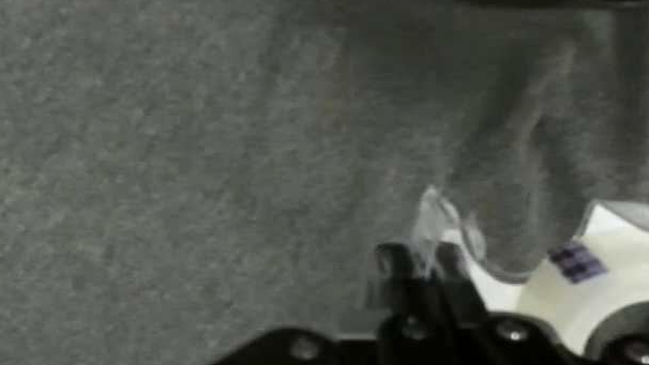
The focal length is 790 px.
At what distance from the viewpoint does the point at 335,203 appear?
0.30 meters

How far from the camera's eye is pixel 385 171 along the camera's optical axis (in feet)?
0.99

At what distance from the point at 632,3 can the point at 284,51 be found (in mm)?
120

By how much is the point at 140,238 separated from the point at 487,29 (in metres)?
0.15

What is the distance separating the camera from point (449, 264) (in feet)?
0.51

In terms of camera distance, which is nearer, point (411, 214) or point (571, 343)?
point (571, 343)

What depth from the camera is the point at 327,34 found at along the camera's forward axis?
0.29 meters

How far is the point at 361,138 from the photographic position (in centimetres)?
30.0

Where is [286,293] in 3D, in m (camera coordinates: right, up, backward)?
(-0.015, -0.044, -0.309)

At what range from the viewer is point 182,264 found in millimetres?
301

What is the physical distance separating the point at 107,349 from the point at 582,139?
202mm

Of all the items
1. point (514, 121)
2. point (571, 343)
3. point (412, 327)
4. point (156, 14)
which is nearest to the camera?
point (412, 327)

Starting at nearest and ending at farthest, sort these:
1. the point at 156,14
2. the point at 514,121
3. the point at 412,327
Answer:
1. the point at 412,327
2. the point at 156,14
3. the point at 514,121

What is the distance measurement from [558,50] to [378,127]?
72mm

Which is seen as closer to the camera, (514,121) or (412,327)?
(412,327)

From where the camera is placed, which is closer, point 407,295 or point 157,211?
point 407,295

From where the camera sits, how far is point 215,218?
29.9 centimetres

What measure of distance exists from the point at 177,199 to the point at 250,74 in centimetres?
5.5

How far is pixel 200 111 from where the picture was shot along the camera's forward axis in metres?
0.29

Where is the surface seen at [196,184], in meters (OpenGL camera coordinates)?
(-0.049, -0.001, -0.296)

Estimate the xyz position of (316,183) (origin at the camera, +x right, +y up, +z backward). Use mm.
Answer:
(-3, -1, -301)

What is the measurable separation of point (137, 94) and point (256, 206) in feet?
0.20

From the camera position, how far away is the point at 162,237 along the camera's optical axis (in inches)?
11.74
